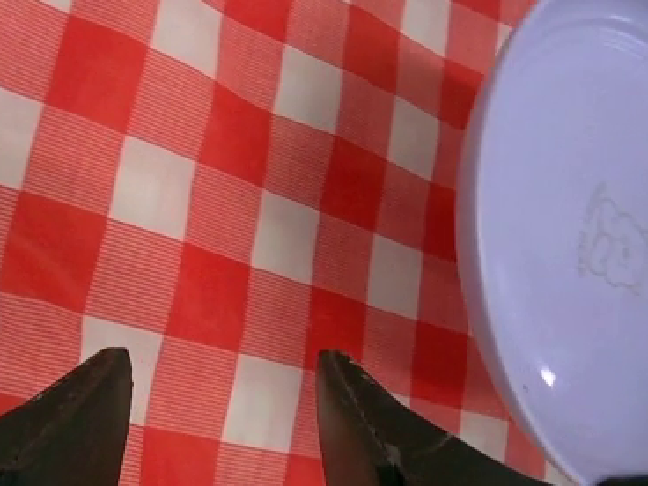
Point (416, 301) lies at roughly 0.299 meters from the camera.
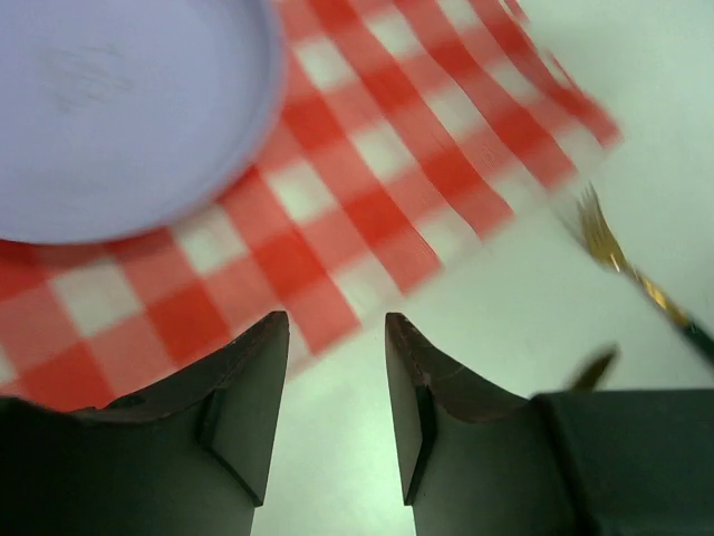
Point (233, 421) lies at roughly 0.087 meters from the camera.
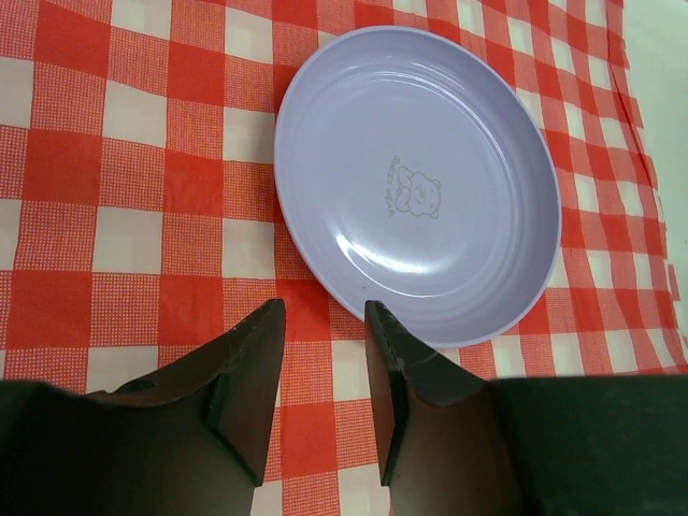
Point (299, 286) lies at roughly 0.225 meters from the camera.
